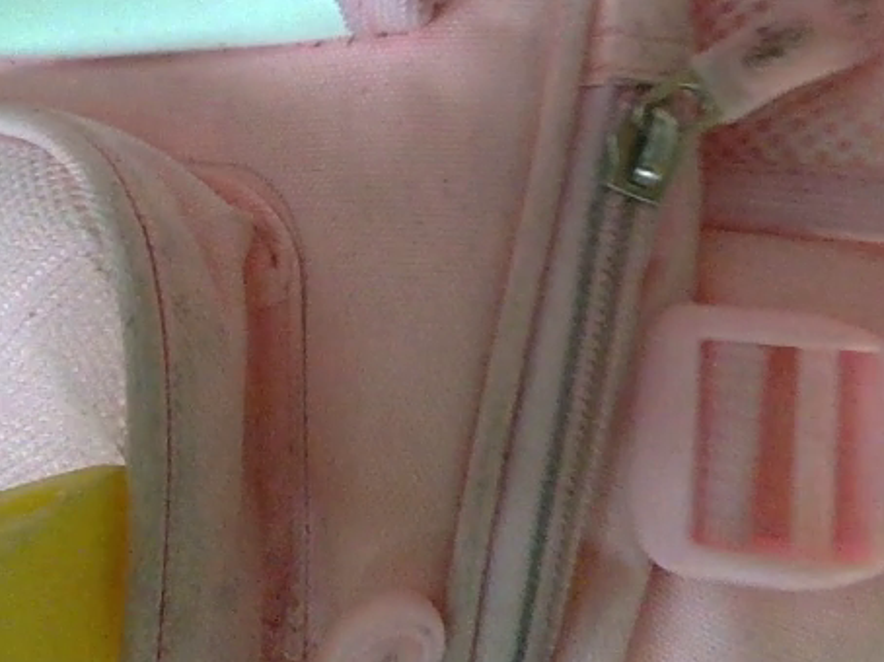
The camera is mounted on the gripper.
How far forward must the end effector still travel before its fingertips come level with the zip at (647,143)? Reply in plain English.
The fingertips would come level with the zip at (647,143) after a forward move of 19 mm.
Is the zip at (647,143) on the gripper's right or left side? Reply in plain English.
To center on the zip at (647,143), the arm must translate right.
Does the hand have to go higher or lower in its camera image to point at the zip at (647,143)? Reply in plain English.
Seen from the hand camera, aiming at the zip at (647,143) calls for a shift up.
